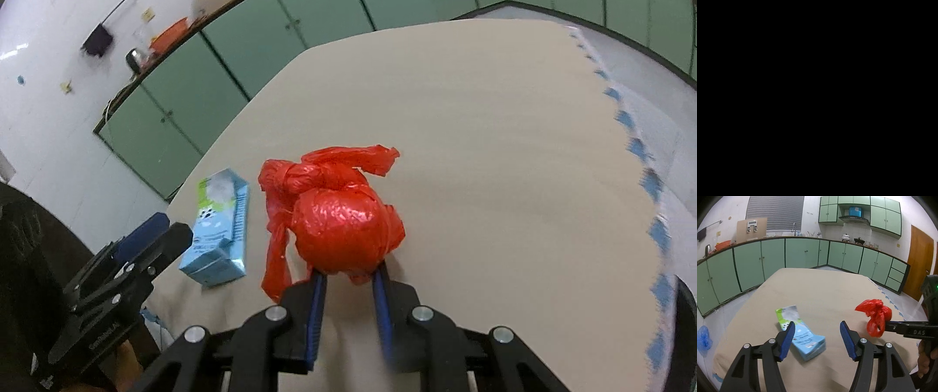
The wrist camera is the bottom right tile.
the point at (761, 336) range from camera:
15.6cm.
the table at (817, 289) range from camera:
33.4cm.
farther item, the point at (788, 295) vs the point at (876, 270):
The point at (876, 270).
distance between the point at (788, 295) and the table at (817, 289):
10.6cm.
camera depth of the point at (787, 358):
13.0cm.
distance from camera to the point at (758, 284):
124.9cm.
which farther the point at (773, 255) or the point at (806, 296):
The point at (773, 255).
